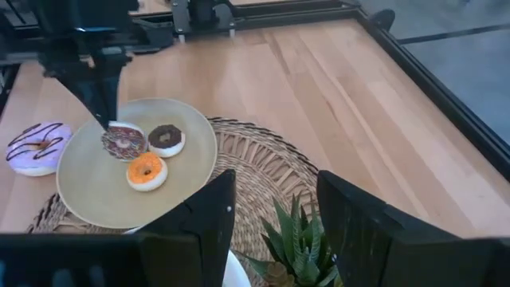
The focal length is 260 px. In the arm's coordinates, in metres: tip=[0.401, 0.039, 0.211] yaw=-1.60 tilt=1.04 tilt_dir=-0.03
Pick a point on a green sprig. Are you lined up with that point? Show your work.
Green sprig: pixel (299, 247)
Spot straight below the gripper: (264, 266)
Gap right in the picture ≈ 0.030 m
Gap up in the picture ≈ 0.014 m
Picture right, in the arm's axes = (cos(yaw), sin(yaw)) = (cos(-1.60), sin(-1.60)) = (-0.029, -1.000)
Picture up, in the arm's axes = (-sin(yaw), cos(yaw)) = (1.000, -0.029)
Move = gap right · picture right + gap up · picture up = 0.030 · (-0.029, -1.000) + 0.014 · (1.000, -0.029) = (0.013, -0.030) m
Target = tip + move = (0.401, 0.039) + (0.013, -0.030) = (0.414, 0.009) m
Distance to move = √(0.013² + (-0.030)²) = 0.033 m
Lined up (within 0.02 m)? 0.033 ≥ 0.02, so no
